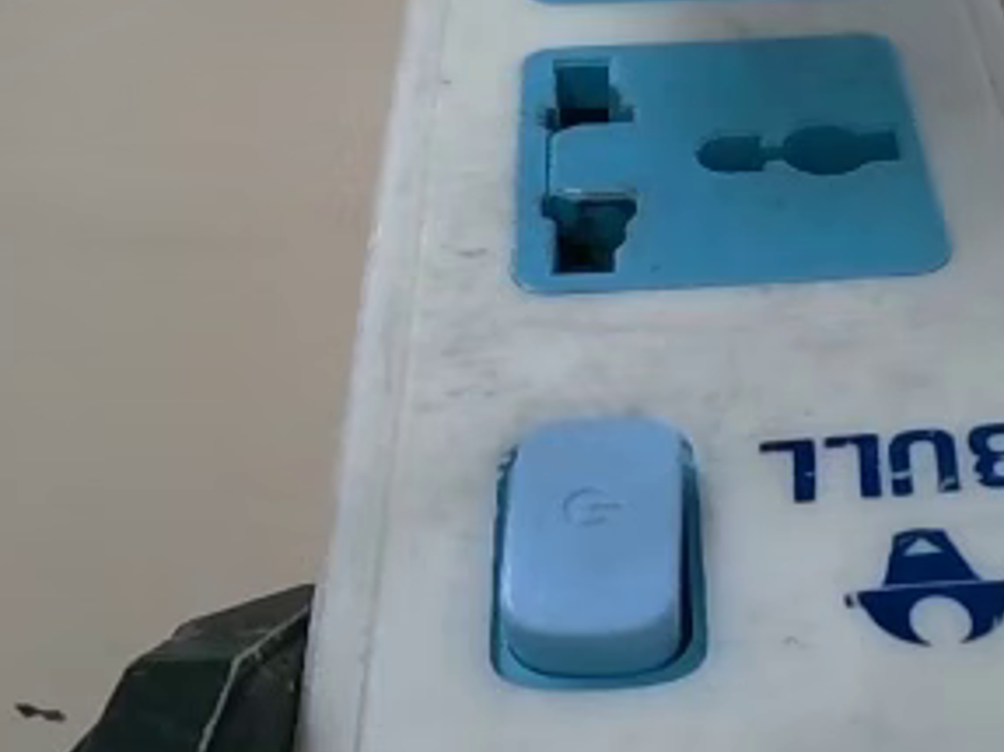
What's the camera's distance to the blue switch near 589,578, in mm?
Around 77 millimeters.
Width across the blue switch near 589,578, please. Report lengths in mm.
I'd say 10 millimeters.
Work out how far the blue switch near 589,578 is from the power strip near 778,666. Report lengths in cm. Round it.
My estimate is 1 centimeter.
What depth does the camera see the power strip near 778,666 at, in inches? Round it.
Approximately 3 inches.
